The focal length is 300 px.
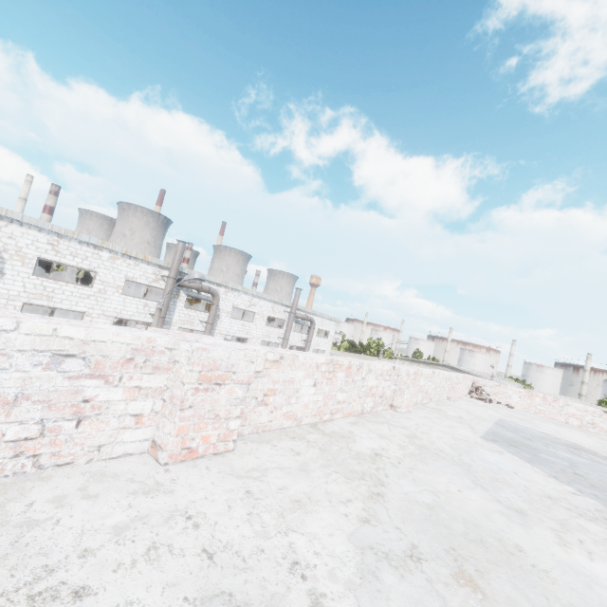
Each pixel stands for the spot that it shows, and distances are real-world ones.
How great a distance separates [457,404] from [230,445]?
8.18 meters

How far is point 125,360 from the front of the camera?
1.90 meters

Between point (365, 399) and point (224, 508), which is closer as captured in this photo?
point (224, 508)

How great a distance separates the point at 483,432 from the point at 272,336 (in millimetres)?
26541

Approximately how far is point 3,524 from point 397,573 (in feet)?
5.99

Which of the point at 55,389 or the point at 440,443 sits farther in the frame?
the point at 440,443

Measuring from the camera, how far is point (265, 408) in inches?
117

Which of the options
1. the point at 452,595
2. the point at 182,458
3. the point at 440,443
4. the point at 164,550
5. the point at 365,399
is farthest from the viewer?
the point at 365,399

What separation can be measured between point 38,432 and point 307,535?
155 cm

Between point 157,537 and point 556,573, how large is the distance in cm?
238

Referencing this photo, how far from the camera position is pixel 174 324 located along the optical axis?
22891 mm

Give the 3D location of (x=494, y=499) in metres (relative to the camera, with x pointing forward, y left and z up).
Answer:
(2.77, -1.75, -1.79)

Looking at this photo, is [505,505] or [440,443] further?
[440,443]

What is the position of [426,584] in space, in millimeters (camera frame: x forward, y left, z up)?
(1529, -619, -1417)

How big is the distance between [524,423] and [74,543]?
10.1 meters

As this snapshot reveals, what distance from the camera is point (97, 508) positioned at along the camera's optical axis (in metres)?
1.49

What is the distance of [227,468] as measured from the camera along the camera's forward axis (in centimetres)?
216

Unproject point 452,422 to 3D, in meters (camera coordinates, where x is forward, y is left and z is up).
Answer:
(5.87, -2.89, -2.30)

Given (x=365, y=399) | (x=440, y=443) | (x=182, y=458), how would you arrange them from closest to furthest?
(x=182, y=458)
(x=440, y=443)
(x=365, y=399)

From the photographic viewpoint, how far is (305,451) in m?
2.78

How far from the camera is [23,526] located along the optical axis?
1288mm

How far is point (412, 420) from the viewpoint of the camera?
515cm

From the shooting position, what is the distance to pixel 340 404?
13.5ft
